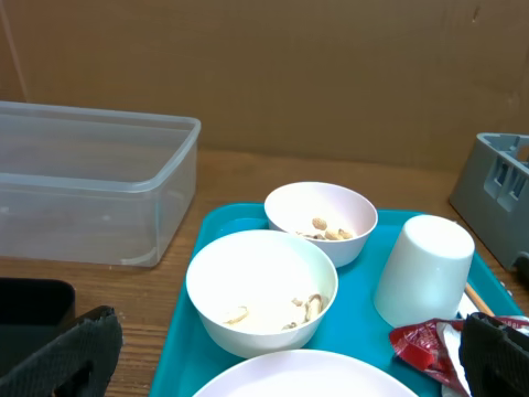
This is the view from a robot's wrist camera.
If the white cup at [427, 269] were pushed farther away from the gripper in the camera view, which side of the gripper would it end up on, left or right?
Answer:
Right.
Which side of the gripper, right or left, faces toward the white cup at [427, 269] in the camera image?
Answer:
Right.
